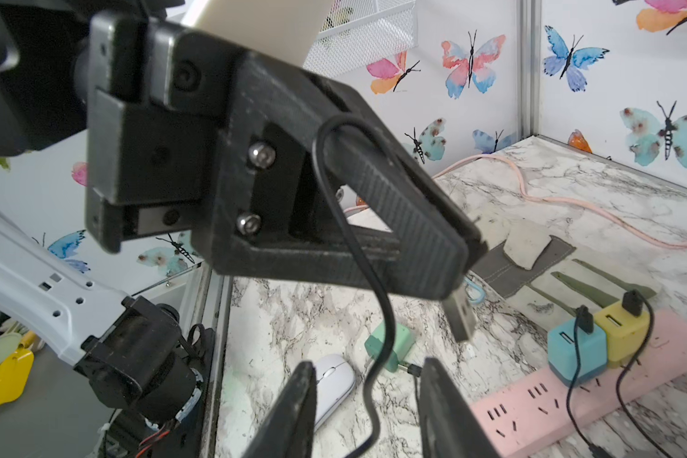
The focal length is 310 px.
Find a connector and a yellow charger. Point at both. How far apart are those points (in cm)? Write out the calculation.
Connector: pixel (634, 301), depth ≈ 26.1 cm
Yellow charger: pixel (624, 328), depth ≈ 25.8 cm
Difference across the image ≈ 2.2 cm
Depth difference = 26.1 - 25.8 = 0.3 cm
Distance = √(difference across the image² + depth difference²) = √(2.2² + 0.3²) = 2.2 cm
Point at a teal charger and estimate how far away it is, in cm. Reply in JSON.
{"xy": [594, 341], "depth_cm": 25.7}
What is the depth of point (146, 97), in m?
0.081
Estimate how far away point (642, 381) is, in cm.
26.8
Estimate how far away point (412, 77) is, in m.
0.644
